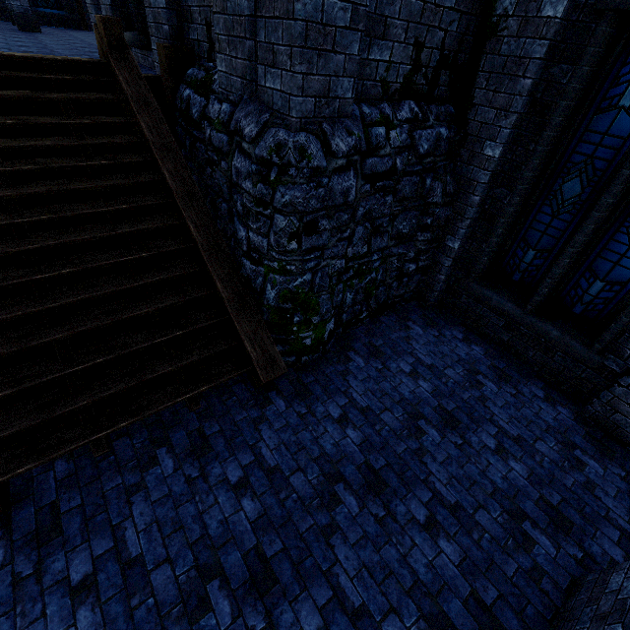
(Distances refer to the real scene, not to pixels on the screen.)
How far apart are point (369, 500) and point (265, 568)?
1260 millimetres

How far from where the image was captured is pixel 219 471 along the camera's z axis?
3613mm

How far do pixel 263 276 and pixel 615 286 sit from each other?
4941mm

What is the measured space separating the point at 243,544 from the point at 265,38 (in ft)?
16.7

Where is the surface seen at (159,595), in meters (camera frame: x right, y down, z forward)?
(-1.37, 2.47, 2.78)

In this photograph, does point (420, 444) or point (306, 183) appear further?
point (420, 444)

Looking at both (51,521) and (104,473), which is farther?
(104,473)

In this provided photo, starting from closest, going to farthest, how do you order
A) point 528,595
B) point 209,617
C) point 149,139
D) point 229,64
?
point 209,617, point 528,595, point 229,64, point 149,139

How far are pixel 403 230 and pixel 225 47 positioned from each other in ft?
11.3

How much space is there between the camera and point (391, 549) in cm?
321

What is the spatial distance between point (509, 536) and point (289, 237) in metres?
4.16

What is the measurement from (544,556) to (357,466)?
209 centimetres

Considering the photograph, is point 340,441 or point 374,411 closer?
point 340,441

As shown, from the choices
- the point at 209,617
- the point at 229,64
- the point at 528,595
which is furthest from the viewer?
the point at 229,64

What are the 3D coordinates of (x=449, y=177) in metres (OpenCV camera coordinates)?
(2.15, -2.20, 5.04)

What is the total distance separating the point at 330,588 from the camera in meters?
2.94

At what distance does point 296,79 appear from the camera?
3.06m

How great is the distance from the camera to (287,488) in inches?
140

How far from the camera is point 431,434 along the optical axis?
4.25 meters

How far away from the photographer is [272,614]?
109 inches

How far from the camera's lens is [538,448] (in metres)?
4.27

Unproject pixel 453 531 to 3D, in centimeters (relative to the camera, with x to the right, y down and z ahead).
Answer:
(149, 233, 340)

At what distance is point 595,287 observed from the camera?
15.2 feet
